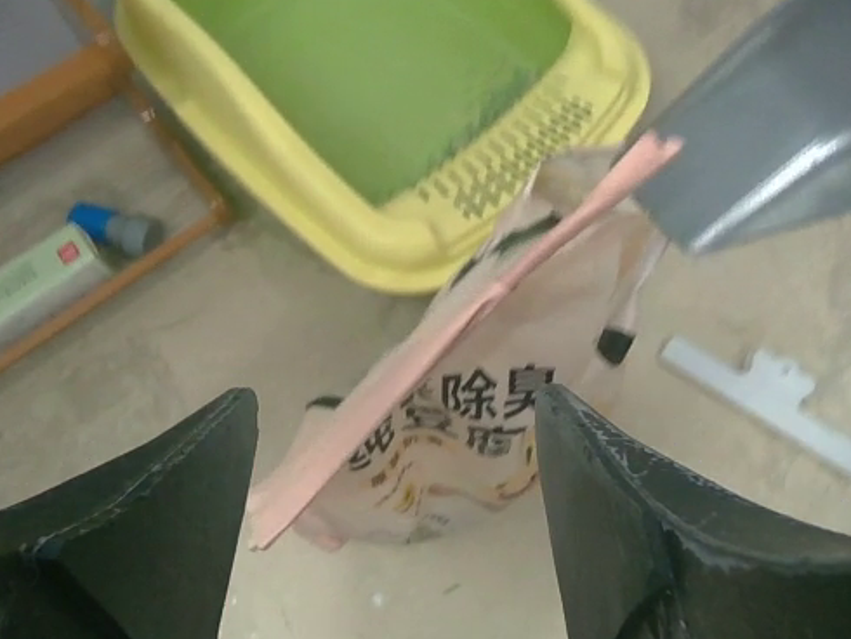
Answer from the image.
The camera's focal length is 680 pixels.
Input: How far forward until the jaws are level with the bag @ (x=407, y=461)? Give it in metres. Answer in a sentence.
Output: Only counting the approach direction, the bag is forward of the fingertip plane by 0.068 metres.
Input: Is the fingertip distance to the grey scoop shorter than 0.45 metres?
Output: Yes
